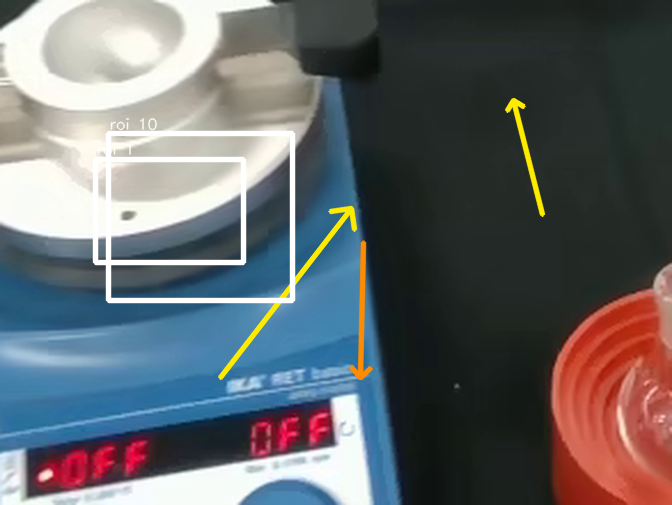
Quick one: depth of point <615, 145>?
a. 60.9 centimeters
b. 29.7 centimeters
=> a. 60.9 centimeters
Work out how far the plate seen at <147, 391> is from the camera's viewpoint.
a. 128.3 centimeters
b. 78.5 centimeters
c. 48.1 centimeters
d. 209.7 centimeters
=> c. 48.1 centimeters
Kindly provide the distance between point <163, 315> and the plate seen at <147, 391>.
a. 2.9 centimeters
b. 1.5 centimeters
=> a. 2.9 centimeters
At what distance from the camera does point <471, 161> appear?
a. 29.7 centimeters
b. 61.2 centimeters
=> b. 61.2 centimeters
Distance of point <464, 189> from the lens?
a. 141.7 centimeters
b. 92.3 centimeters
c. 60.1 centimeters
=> c. 60.1 centimeters
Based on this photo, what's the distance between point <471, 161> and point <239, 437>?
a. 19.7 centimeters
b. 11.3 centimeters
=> a. 19.7 centimeters
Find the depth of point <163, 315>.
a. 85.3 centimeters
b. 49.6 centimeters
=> b. 49.6 centimeters
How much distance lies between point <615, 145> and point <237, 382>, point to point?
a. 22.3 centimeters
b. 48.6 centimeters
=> a. 22.3 centimeters
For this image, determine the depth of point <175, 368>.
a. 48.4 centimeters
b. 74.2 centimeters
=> a. 48.4 centimeters
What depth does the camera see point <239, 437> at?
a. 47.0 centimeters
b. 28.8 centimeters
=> a. 47.0 centimeters
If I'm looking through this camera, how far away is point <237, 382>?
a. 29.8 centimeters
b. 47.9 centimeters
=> b. 47.9 centimeters
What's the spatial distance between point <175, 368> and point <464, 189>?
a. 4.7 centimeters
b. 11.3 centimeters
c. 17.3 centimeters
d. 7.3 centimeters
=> c. 17.3 centimeters
